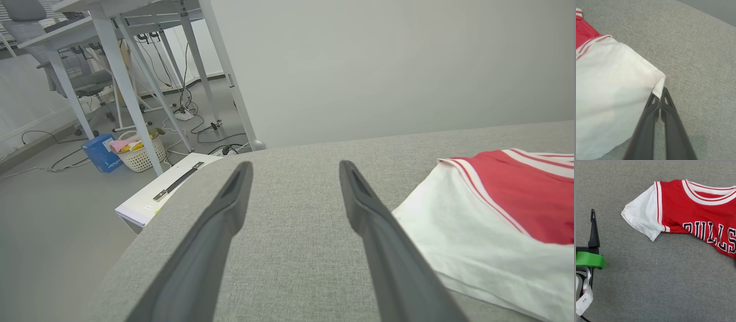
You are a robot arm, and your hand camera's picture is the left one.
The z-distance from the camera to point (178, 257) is 0.061 m.
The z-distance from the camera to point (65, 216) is 1.014 m.
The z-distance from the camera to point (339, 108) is 0.563 m.
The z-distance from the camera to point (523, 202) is 0.180 m.
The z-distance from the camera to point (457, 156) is 0.268 m.
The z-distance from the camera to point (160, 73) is 2.490 m.
